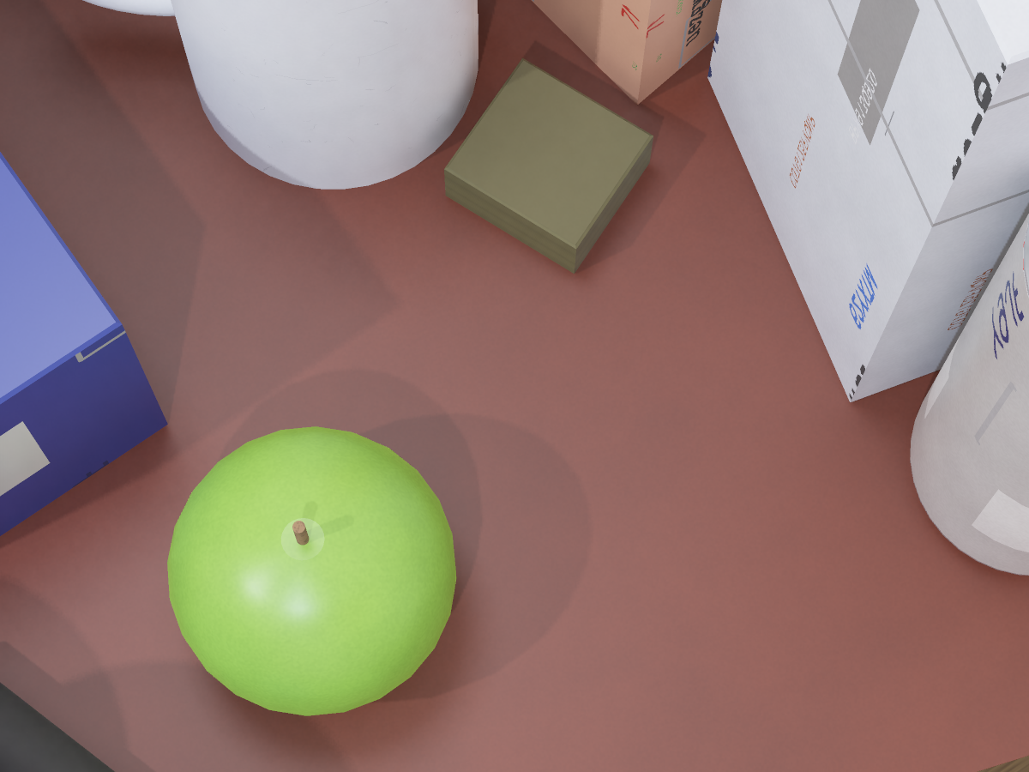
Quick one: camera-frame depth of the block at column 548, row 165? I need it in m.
0.555 m

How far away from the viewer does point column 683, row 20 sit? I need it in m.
0.553 m

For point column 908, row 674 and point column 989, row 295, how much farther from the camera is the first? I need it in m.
0.074 m

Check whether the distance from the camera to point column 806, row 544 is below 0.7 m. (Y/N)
Y

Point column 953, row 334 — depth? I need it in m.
0.533 m

